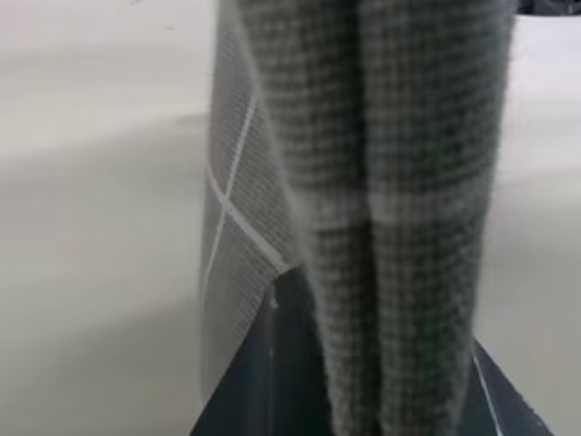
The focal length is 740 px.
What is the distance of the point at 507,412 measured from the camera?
0.225 feet

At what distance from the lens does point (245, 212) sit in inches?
4.57

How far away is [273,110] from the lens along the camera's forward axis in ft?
0.200

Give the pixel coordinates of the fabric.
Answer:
[349,69]

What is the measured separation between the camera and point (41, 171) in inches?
12.76

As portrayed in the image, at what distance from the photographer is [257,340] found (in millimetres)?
75
